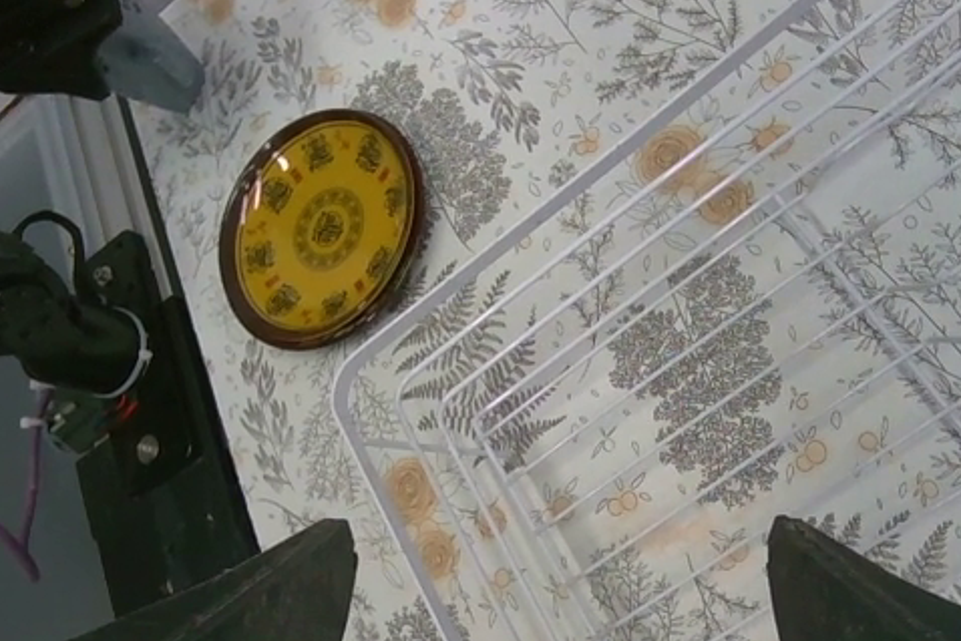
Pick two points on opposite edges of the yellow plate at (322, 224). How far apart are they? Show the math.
Real size ~ 15.5 cm
Opposite edges: (272, 344), (368, 114)
Size in the image = sqrt((368 - 272)**2 + (344 - 114)**2) = 249 px
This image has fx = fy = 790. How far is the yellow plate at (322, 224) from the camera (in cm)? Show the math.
Depth = focal length * real size / size in the image = 790 * 15.5 / 249 = 49.2 cm
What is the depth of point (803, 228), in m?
0.396
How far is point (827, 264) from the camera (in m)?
0.388
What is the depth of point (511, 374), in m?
0.448
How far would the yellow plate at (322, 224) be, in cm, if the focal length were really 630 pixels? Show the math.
Depth = focal length * real size / size in the image = 630 * 15.5 / 249 = 39.2 cm
